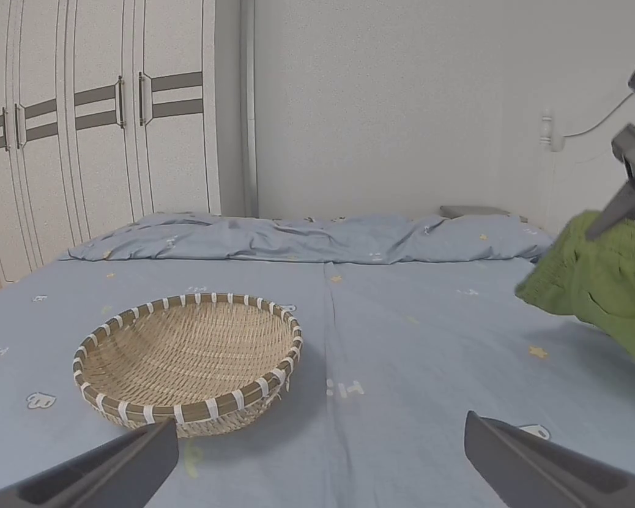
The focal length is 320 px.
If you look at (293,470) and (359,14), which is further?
(359,14)

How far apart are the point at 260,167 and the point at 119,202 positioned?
82.0 cm

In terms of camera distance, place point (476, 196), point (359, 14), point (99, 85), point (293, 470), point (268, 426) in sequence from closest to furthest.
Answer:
point (293, 470) < point (268, 426) < point (99, 85) < point (359, 14) < point (476, 196)

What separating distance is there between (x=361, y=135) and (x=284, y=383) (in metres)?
1.73

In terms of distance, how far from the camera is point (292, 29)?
1621 millimetres

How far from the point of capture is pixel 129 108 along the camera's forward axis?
1.25 meters

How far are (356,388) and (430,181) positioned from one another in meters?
1.73

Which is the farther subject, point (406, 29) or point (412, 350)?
point (406, 29)

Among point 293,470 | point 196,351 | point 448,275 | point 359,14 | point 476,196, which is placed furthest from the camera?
point 476,196

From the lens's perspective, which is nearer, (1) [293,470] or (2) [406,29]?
(1) [293,470]

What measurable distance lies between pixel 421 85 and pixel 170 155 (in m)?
1.44

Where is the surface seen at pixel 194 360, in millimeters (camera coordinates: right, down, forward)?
(-178, 154, 429)

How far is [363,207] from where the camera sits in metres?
1.90

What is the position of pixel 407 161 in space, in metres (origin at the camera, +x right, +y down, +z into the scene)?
(0.541, -0.560, 1.837)

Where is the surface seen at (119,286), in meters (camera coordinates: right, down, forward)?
(-0.487, 0.076, 0.705)

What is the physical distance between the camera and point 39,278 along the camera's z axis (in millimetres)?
745

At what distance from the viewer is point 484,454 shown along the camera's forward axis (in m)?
0.08

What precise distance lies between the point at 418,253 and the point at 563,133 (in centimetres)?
101.9

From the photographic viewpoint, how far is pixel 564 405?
32.0 centimetres

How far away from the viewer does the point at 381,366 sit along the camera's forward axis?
43.0 cm

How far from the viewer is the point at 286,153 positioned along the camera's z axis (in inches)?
71.98

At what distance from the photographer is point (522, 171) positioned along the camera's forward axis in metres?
1.58

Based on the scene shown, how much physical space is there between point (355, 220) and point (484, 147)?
50.78 inches
